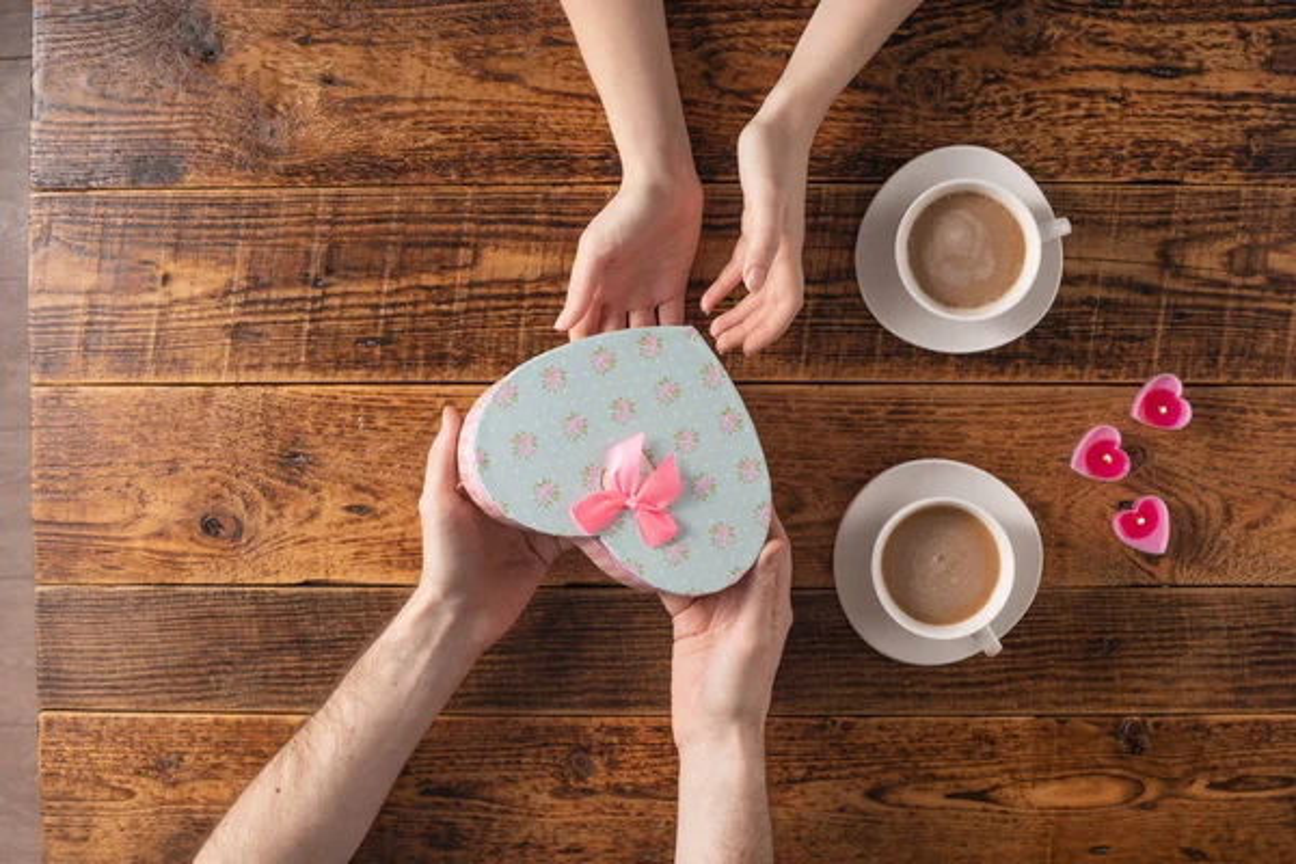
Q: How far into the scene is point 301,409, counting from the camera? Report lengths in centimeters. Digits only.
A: 104.3
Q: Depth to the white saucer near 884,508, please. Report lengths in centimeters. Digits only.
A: 102.8
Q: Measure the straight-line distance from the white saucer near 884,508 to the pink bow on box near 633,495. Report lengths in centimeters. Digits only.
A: 22.8
